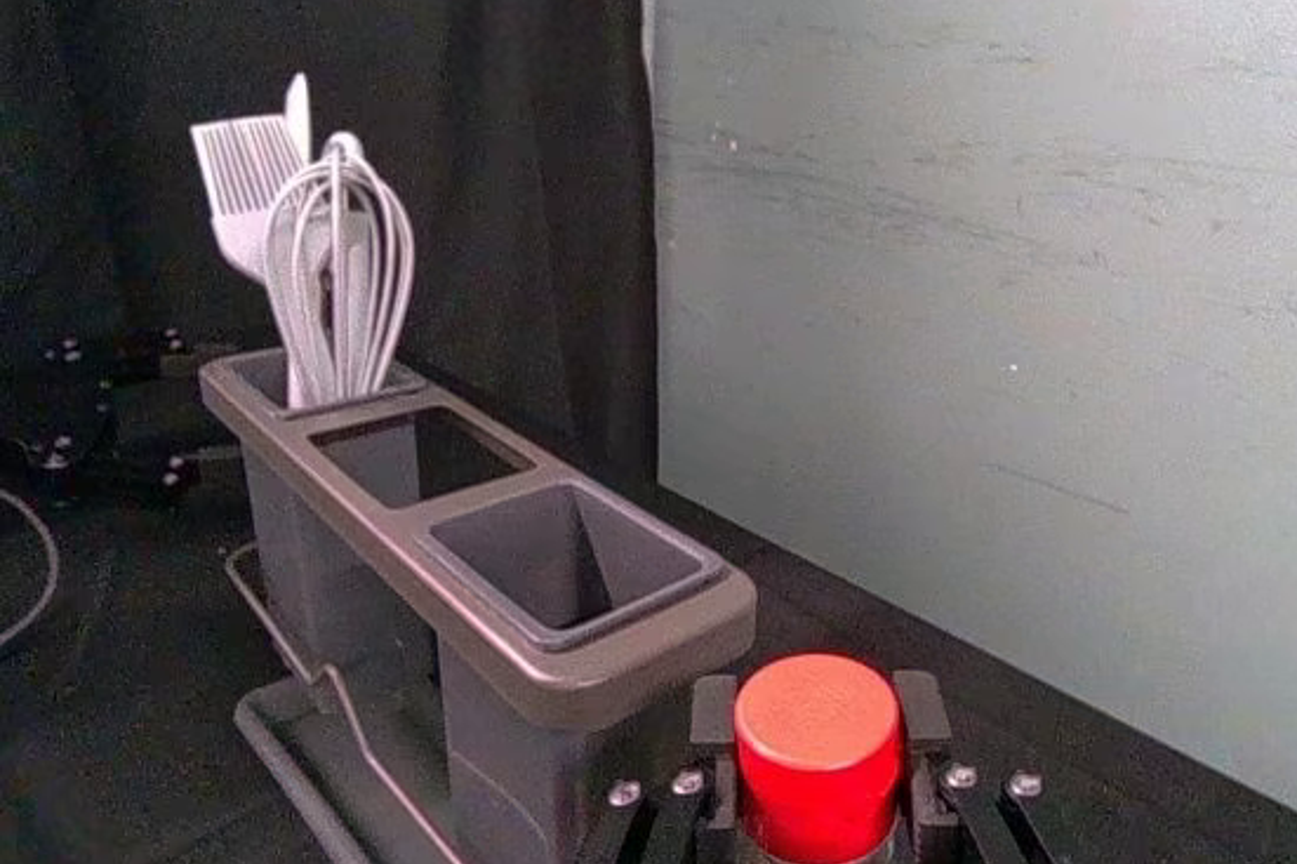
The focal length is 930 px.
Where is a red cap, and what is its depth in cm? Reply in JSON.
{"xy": [817, 716], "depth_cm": 13.9}
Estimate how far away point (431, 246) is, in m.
0.926
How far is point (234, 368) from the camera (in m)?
0.330
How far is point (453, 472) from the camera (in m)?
0.300
